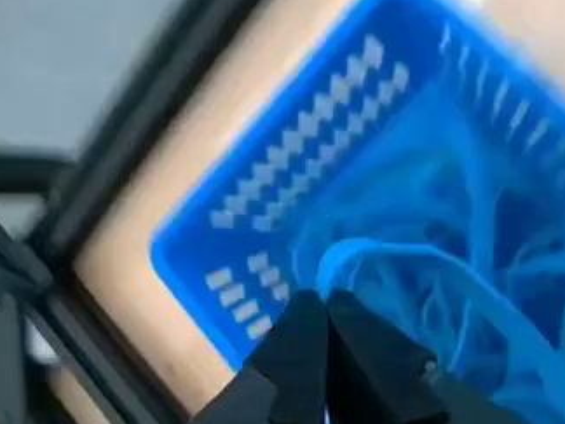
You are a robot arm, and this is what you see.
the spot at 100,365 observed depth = 23.8 cm
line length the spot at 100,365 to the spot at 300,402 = 19.7 cm
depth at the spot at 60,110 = 143.4 cm
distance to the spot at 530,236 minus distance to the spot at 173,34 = -4.2 cm
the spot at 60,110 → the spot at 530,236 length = 144.1 cm
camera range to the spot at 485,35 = 13.2 cm
